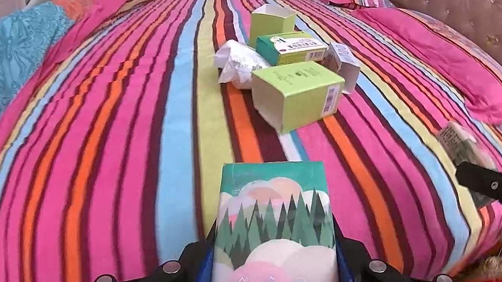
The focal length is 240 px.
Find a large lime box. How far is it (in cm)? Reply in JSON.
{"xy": [298, 95], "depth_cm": 21.2}
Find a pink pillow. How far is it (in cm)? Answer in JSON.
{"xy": [446, 51], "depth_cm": 48.3}
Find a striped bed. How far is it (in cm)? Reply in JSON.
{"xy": [120, 147], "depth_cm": 20.3}
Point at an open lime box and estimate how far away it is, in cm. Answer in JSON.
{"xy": [272, 20], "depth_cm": 29.3}
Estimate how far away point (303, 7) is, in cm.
73.2
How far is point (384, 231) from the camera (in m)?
0.182
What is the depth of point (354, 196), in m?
0.198
